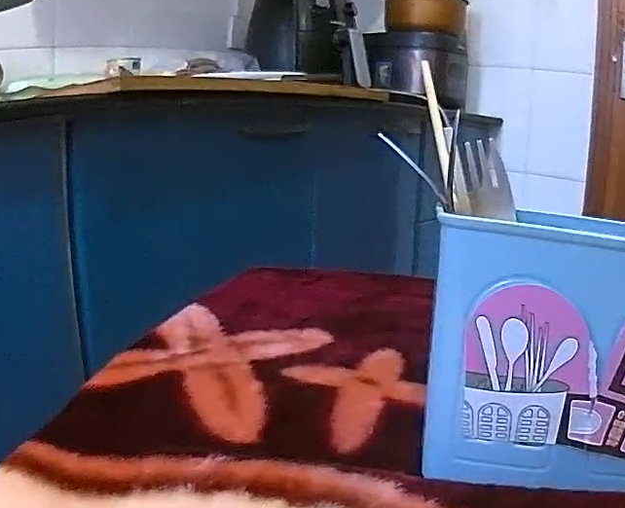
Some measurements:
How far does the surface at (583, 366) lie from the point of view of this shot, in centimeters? 21.8 centimeters
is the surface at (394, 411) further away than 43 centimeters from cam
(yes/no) no
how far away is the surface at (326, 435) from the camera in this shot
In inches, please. 11.0 inches
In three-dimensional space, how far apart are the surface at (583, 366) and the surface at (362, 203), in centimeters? 96.6 centimeters
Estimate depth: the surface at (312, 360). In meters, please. 0.366 meters
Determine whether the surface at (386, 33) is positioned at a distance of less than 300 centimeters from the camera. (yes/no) yes
